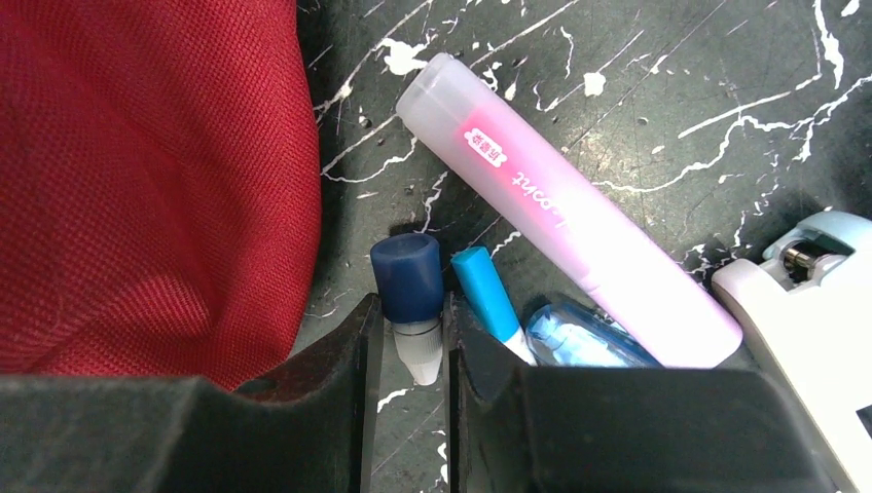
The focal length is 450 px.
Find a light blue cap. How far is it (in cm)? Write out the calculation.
Pixel: (483, 293)
Edges: (466, 250), (507, 340)
Span in the image = √((507 - 466)² + (340 - 250)²) = 99 px
True span ≈ 3.2 cm
Depth = focal length · true span / span in the image = 450 · 3.2 / 99 = 14.5 cm
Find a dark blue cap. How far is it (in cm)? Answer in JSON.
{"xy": [408, 275], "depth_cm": 12.9}
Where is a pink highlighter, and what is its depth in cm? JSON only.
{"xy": [570, 252], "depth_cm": 12.4}
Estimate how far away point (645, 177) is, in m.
0.131
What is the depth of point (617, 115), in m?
0.127
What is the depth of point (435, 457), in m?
0.173
